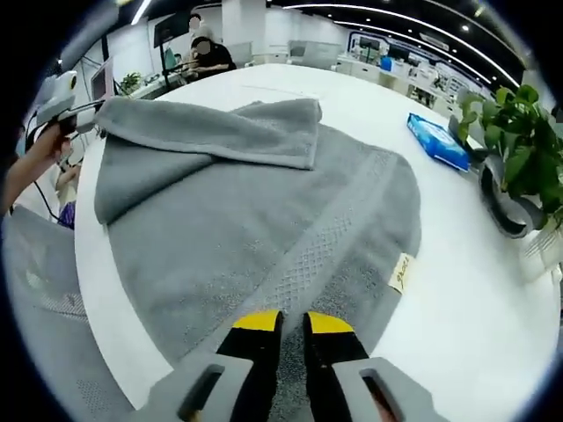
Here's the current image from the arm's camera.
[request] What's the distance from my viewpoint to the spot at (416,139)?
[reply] Approximately 29.6 cm
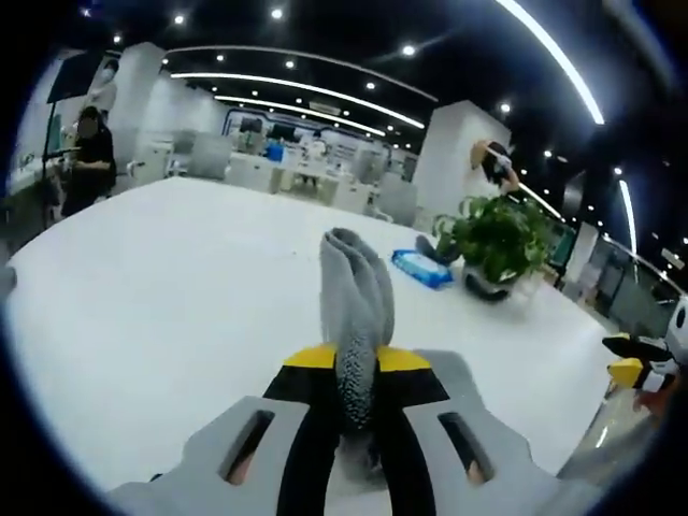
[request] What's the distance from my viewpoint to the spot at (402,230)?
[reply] Approximately 110.8 cm
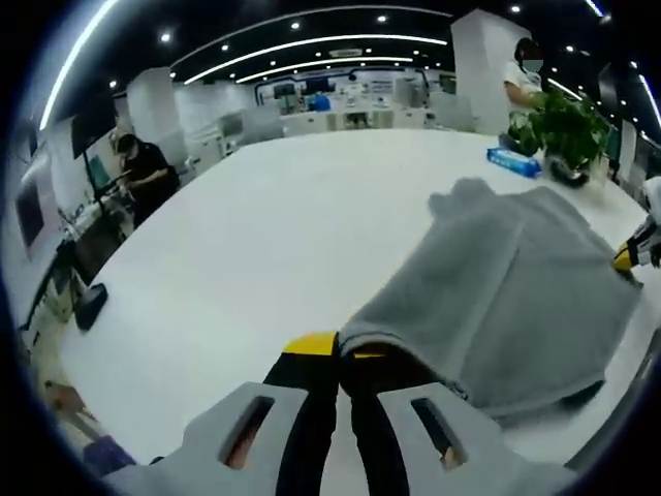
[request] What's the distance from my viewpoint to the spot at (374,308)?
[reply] Approximately 13.3 cm
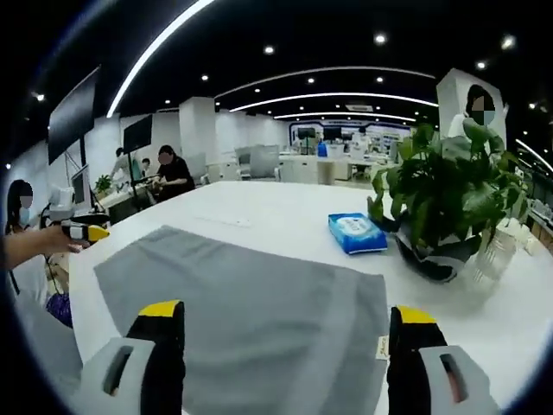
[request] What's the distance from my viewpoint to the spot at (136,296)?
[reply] Approximately 25.5 cm
